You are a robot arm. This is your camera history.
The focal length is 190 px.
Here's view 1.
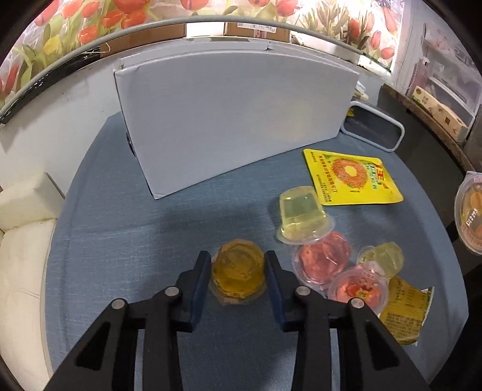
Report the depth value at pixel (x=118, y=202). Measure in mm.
Approximately 158 millimetres.
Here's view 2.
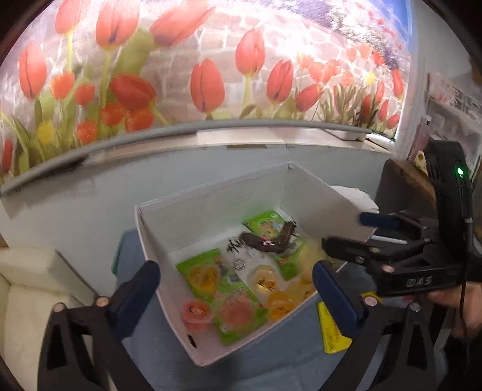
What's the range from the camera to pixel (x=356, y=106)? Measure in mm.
Approximately 386 millimetres.
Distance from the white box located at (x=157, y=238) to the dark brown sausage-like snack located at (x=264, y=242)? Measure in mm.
Approximately 173 millimetres.
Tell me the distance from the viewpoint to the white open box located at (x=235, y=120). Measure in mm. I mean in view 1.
Approximately 143 millimetres.
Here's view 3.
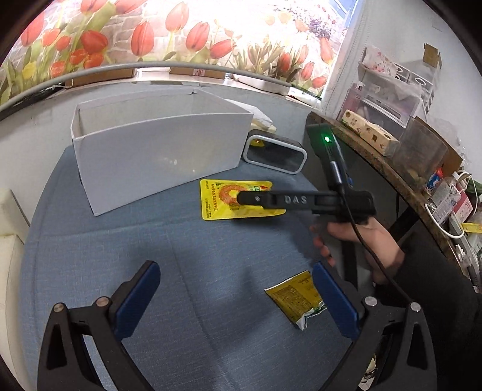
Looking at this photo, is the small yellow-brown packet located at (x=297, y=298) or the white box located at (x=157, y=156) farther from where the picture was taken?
The white box.
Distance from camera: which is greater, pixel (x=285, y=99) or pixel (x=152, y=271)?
Pixel (x=285, y=99).
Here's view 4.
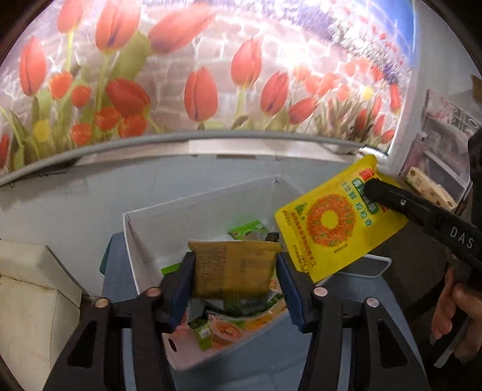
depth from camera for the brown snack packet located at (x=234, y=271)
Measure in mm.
Approximately 106 millimetres.
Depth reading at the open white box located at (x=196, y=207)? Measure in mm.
Approximately 285 millimetres.
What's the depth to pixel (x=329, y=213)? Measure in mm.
Approximately 153 millimetres.
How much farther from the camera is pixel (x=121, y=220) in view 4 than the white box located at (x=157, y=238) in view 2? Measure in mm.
140 millimetres.
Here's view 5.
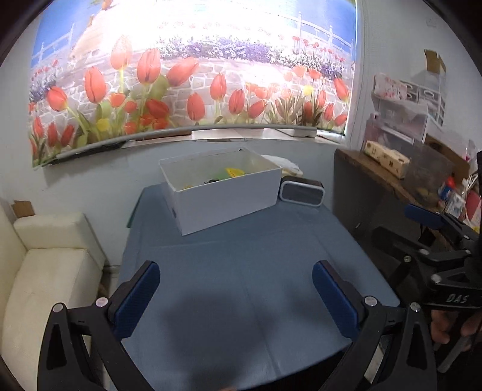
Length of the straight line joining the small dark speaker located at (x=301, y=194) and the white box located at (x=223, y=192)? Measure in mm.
Approximately 256 millimetres.
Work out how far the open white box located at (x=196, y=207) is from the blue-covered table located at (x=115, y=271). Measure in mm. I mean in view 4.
Approximately 196 millimetres.
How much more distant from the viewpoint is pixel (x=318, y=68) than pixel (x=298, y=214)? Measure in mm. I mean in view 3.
Approximately 234 millimetres.
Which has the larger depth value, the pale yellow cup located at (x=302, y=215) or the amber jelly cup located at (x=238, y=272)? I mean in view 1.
The pale yellow cup.
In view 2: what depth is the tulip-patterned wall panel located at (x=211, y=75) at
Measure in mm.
Approximately 255 millimetres.
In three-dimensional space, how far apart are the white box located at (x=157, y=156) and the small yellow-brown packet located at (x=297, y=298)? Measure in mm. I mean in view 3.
Approximately 249 millimetres.
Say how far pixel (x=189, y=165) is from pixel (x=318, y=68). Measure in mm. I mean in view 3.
Approximately 713 millimetres.
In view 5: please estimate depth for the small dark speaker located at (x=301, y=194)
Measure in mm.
Approximately 535 millimetres.
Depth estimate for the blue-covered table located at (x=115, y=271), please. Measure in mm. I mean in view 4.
Approximately 268 millimetres.
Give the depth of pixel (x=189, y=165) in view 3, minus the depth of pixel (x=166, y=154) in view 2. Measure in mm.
-65 millimetres.
